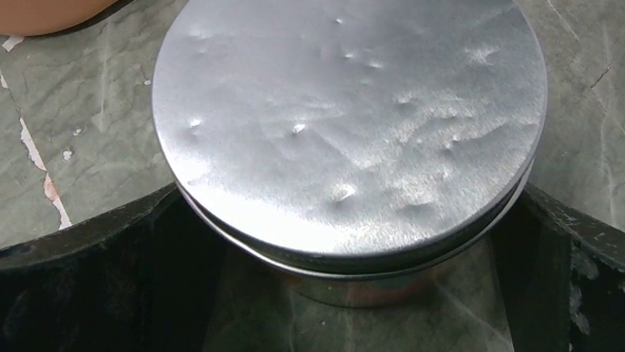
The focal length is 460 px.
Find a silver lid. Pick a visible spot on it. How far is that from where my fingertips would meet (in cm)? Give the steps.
Where the fingertips would meet: pixel (362, 168), depth ≈ 14.9 cm
Silver lid: pixel (349, 88), depth ≈ 9.3 cm
Ahead = object depth - fingertip depth = 9.3 - 14.9 = -5.6 cm
Right of the fingertips ≈ 0.0 cm
Down from the fingertips ≈ -2.3 cm
Straight-line distance = √(ahead² + right² + down²) = √((-5.6)² + 0.0² + (-2.3)²) = 6.1 cm
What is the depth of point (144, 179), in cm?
15.2
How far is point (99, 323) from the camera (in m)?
0.074
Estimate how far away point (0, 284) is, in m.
0.055
